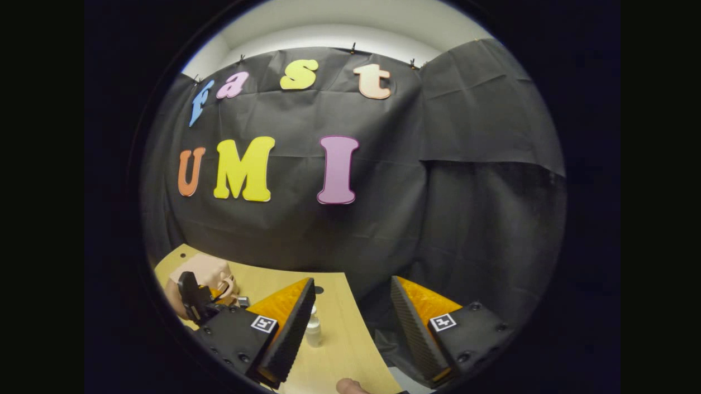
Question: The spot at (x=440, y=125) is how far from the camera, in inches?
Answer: 29.0 in.

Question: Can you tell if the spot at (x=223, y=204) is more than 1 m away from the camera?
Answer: No.

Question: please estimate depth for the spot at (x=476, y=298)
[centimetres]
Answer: 48.7 cm.

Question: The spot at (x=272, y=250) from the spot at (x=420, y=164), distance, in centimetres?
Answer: 90.1 cm.

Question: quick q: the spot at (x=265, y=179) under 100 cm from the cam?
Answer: Yes.

